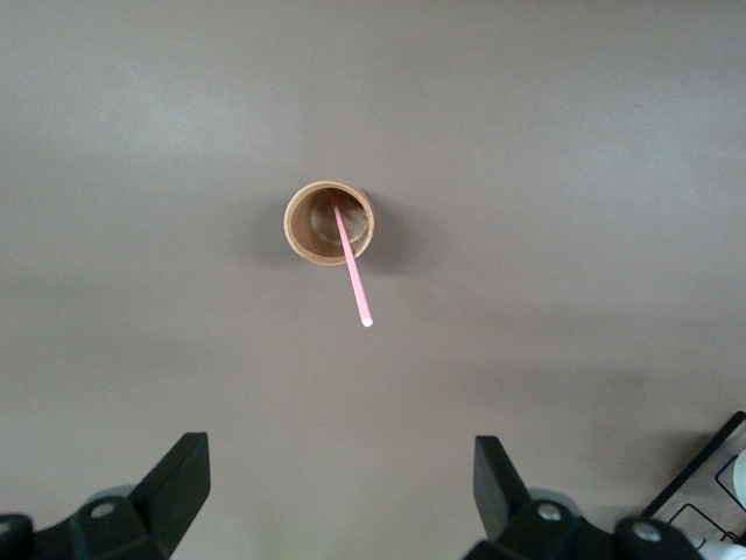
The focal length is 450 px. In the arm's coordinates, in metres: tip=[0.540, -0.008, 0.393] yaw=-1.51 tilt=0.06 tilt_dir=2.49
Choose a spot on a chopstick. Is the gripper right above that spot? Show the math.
Chopstick: pixel (353, 268)
Going straight down, the gripper lands at: (368, 320)
Offset right in the image ≈ -0.015 m
Offset up in the image ≈ 0.032 m
Image right, in the arm's axes = (cos(yaw), sin(yaw)) = (cos(-1.51), sin(-1.51)) = (0.061, -0.998)
Image up, in the arm's axes = (-sin(yaw), cos(yaw)) = (0.998, 0.061)
Move = offset right · image right + offset up · image up = -0.015 · (0.061, -0.998) + 0.032 · (0.998, 0.061) = (0.031, 0.017) m
Target = tip + move = (0.540, -0.008) + (0.031, 0.017) = (0.571, 0.009) m
Length of the move = √(0.031² + 0.017²) = 0.035 m
Lined up (within 0.02 m)? 0.035 ≥ 0.02, so no
